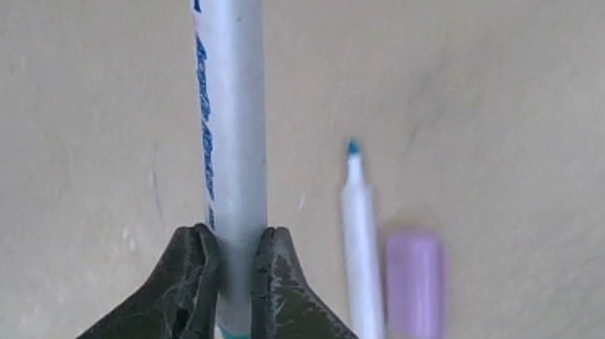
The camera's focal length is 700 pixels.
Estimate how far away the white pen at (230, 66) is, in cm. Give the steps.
True size: about 1.2 cm
Edge pixels: (197, 69), (263, 64)
Size in pixels = sqrt((263 - 197)^2 + (69 - 64)^2) = 66 px
Distance = focal length * true size / size in pixels = 700 * 1.2 / 66 = 12.7 cm
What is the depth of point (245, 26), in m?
0.120
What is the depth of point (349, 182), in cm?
28.1
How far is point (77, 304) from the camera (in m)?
0.283
